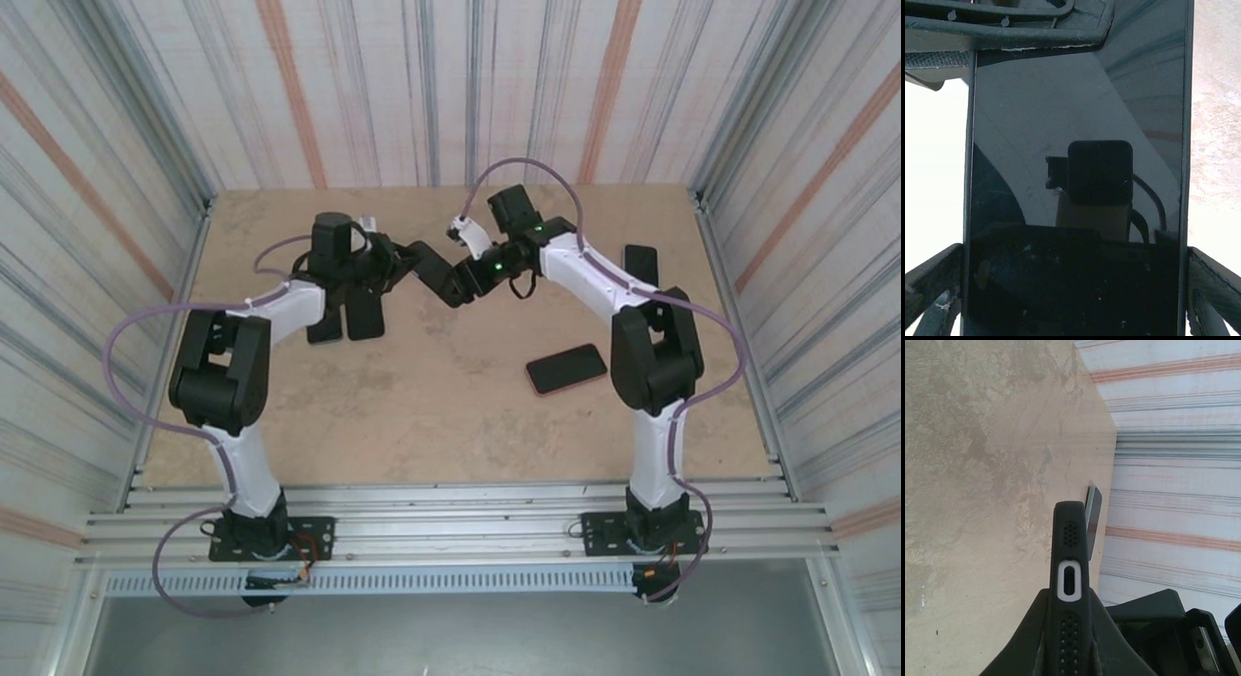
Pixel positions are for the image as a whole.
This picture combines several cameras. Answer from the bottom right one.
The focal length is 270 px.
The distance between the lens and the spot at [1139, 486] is 76.9 cm.
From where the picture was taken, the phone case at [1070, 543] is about 8.2 cm away.
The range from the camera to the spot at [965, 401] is 22.6 cm.
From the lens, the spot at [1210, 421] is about 63.4 cm away.
